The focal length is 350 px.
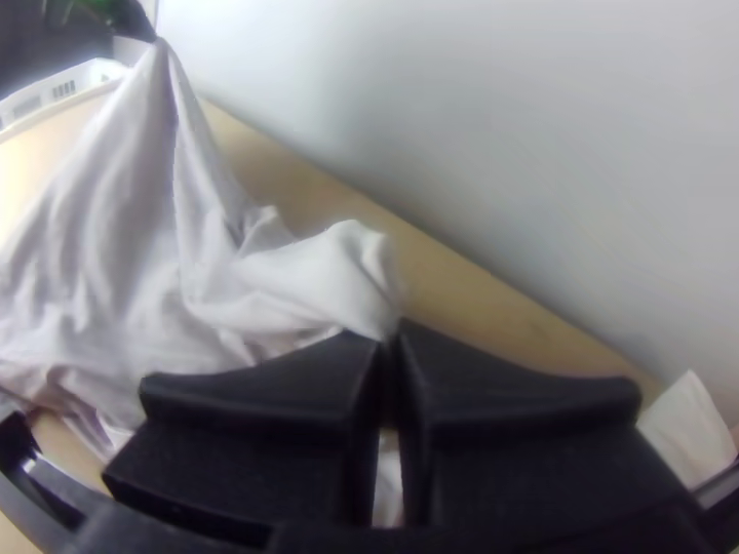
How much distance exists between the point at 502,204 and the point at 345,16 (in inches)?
14.60

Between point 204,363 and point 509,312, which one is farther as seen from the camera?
point 509,312

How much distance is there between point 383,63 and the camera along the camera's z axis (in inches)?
17.32

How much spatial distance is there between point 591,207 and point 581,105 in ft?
0.45

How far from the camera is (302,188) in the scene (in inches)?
17.51

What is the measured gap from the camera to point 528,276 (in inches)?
19.62

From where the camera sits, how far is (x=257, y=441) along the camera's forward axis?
0.135 ft

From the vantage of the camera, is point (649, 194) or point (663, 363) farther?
point (663, 363)

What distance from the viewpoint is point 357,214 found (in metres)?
0.43

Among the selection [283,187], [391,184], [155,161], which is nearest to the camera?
[155,161]

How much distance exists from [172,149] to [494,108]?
38.4 cm

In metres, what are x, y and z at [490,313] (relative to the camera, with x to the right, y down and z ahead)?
(0.133, 0.042, 0.375)

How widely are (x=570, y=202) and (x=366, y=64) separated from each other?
1.163 ft

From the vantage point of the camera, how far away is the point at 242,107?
26.20 inches

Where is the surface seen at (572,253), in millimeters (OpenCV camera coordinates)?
(284, -26, 438)

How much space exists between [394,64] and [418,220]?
248mm

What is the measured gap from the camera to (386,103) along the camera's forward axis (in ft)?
1.56

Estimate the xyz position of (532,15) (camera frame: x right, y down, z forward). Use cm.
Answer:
(18.7, -29.9, 29.3)

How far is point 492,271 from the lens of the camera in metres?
0.53

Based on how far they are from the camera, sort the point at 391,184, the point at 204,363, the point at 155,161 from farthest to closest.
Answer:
the point at 391,184 > the point at 155,161 > the point at 204,363

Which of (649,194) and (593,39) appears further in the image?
(649,194)

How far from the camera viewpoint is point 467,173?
46.7 cm

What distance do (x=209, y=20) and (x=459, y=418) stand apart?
897 mm
